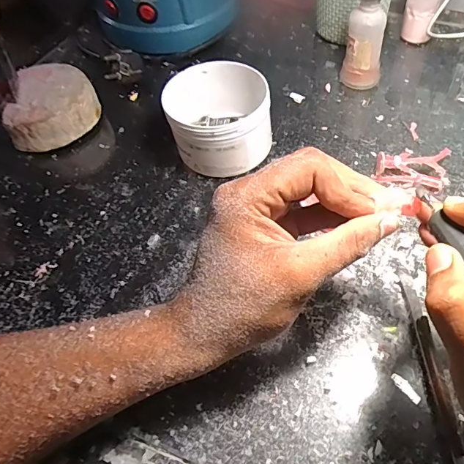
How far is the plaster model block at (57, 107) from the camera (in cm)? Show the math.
Edges: (2, 110), (101, 110)
Real size ≈ 10.0 cm
Size in pixels = 101 − 2 = 99 px
Focal length ≈ 410 px
Distance from the camera = focal length × real size / size in pixels = 410 × 10.0 / 99 = 41.4 cm
